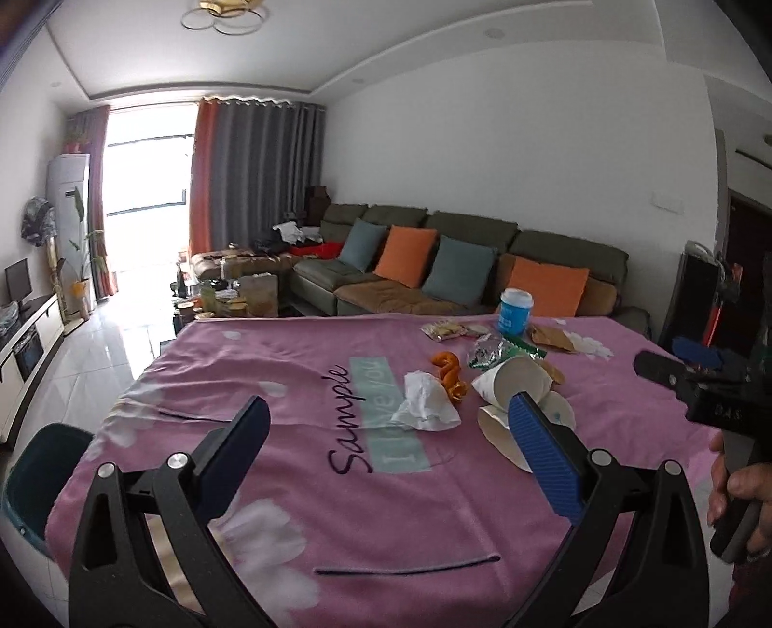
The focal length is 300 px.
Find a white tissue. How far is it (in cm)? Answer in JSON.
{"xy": [427, 408], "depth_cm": 25.8}
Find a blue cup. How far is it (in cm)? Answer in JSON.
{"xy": [516, 302], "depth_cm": 44.7}
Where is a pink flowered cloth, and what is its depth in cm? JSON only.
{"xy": [347, 515], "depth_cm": 16.5}
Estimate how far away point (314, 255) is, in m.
2.578
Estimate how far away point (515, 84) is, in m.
1.453
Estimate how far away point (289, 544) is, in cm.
13.6
